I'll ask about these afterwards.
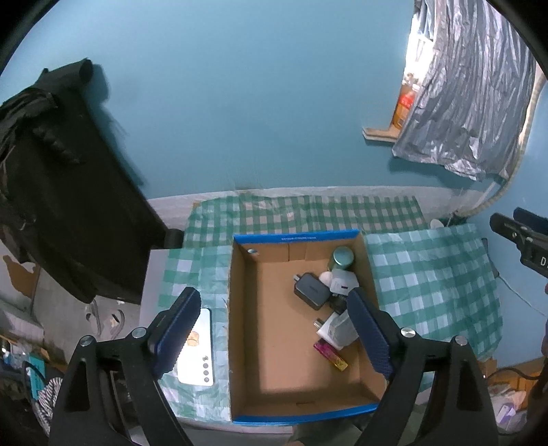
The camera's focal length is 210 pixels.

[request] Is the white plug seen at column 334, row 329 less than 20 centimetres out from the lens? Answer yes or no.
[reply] No
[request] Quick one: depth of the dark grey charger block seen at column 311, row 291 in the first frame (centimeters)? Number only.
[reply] 37.7
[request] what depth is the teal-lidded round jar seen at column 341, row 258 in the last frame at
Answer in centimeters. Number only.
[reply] 38.0
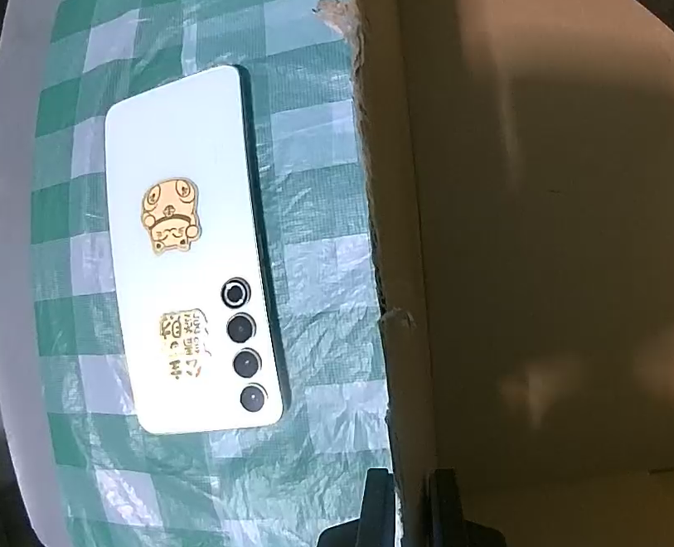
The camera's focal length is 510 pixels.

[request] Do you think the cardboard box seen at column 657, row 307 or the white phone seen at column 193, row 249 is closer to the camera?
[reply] cardboard box
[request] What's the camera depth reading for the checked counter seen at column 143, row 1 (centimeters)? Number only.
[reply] 23.8
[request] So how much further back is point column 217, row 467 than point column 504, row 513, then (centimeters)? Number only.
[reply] 5.2
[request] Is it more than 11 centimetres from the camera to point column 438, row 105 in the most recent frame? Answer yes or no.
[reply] Yes
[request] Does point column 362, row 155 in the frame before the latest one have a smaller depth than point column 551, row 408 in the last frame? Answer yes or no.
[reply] No
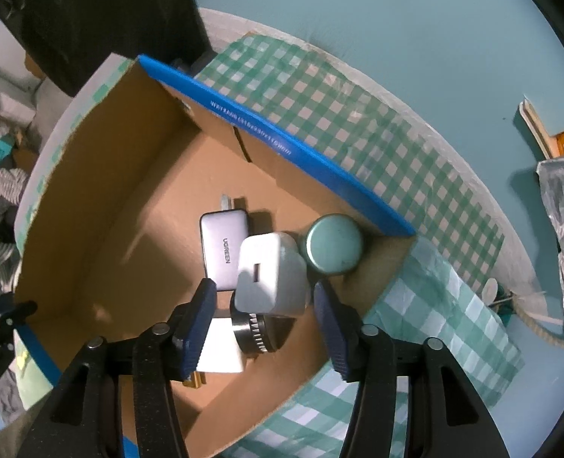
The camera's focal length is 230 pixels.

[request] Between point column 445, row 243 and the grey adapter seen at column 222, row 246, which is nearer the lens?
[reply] grey adapter seen at column 222, row 246
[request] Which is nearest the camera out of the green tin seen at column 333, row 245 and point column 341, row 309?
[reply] point column 341, row 309
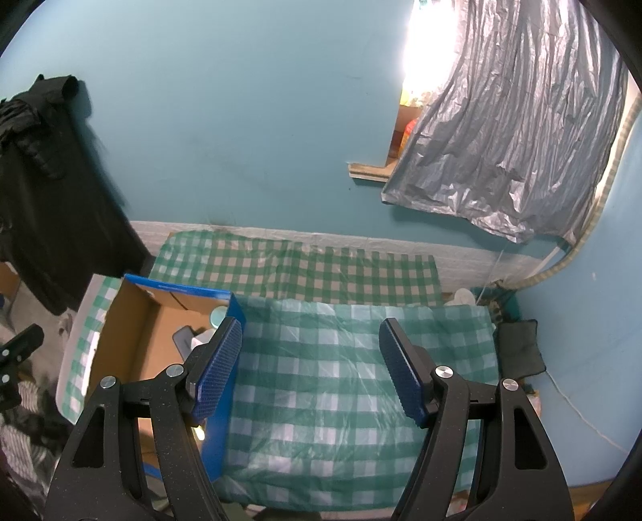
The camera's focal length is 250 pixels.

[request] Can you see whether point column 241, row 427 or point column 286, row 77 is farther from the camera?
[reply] point column 286, row 77
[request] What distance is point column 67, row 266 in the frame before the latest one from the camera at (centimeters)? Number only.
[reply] 17.3
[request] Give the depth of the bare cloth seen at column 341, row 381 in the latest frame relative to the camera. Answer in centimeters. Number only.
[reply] 38.8
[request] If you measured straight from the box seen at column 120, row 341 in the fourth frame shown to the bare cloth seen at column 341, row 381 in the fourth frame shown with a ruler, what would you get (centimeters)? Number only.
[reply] 41.5
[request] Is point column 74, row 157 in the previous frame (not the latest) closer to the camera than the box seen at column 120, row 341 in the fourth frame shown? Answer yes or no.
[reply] Yes
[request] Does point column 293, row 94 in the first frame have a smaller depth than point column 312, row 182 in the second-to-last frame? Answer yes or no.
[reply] No
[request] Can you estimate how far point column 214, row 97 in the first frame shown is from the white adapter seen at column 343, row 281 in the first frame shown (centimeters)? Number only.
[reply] 64.3
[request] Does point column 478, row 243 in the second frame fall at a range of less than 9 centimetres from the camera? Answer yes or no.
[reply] No
